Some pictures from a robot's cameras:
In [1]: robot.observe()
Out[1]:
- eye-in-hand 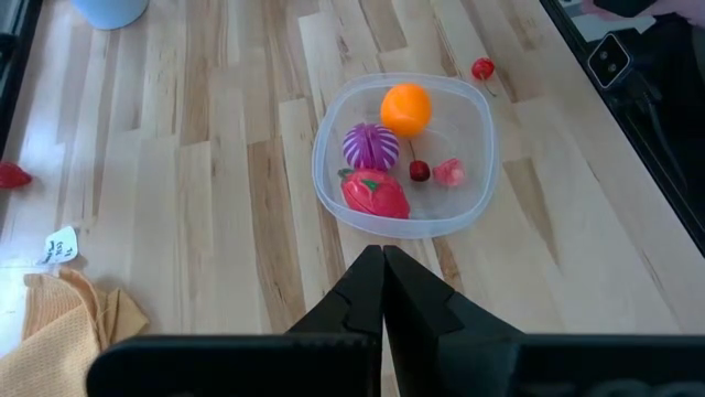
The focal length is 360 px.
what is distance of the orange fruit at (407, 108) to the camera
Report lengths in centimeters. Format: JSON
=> {"estimate_cm": 35.9}
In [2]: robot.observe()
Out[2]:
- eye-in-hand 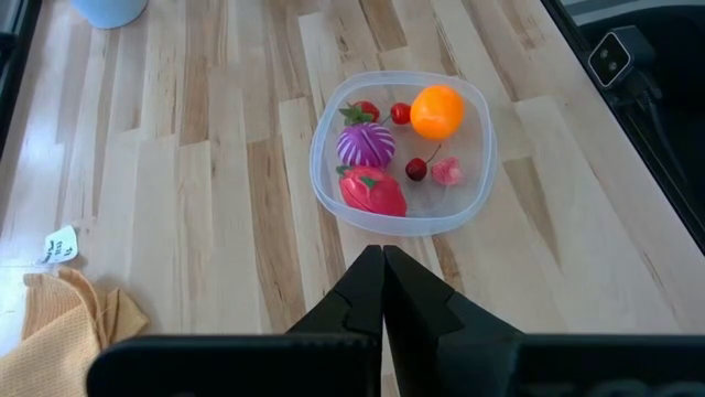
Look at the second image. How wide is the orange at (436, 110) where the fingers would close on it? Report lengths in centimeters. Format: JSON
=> {"estimate_cm": 5.3}
